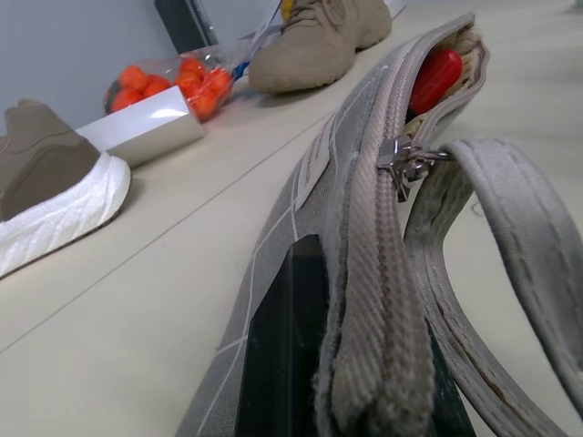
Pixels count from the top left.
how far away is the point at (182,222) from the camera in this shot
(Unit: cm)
Maybe 25.9cm.
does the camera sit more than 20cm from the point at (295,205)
no
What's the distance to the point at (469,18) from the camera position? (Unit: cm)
It's about 15.1cm away.
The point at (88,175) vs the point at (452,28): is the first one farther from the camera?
yes
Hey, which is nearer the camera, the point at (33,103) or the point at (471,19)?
Going with the point at (471,19).
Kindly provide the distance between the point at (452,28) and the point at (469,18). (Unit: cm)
About 1.6cm, straight-line.
